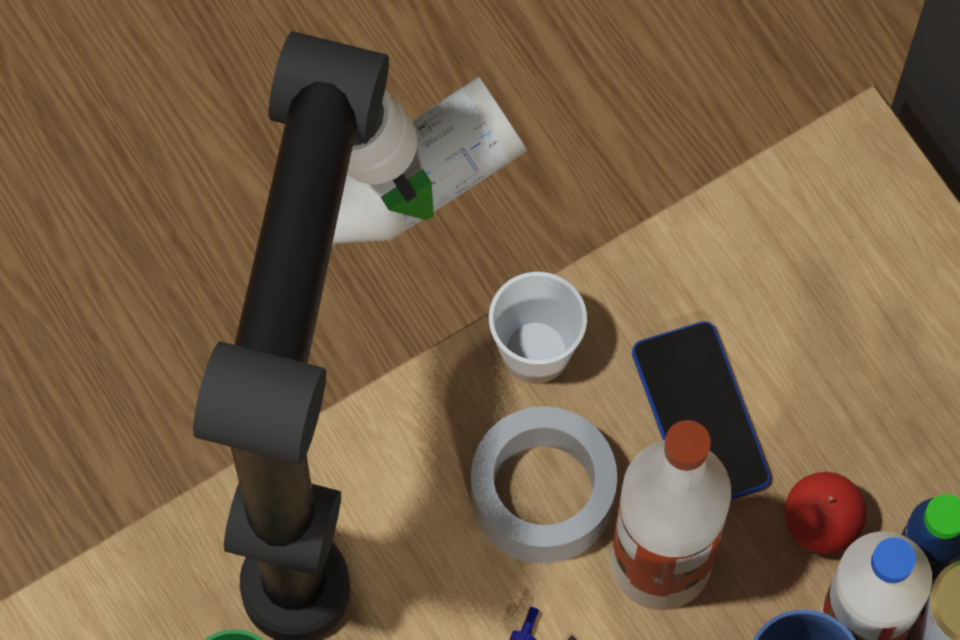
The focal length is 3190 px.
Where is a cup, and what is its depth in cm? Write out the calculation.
Pixel: (537, 325)
Edges: (508, 368), (561, 278)
Apparent span = sqrt((561 - 508)^2 + (368 - 278)^2) = 104 px
True span: about 7.8 cm
Depth = focal length * true span / apparent span = 3190 * 7.8 / 104 = 239.2 cm
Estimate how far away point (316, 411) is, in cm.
197.6
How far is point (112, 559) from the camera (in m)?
2.405
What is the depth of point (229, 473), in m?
2.428
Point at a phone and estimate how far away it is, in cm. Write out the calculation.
Pixel: (704, 396)
Edges: (659, 430), (741, 400)
Apparent span = sqrt((741 - 659)^2 + (430 - 400)^2) = 87 px
True span: about 6.8 cm
Depth = focal length * true span / apparent span = 3190 * 6.8 / 87 = 249.3 cm
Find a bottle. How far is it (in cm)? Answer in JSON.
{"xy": [936, 531], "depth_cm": 229.5}
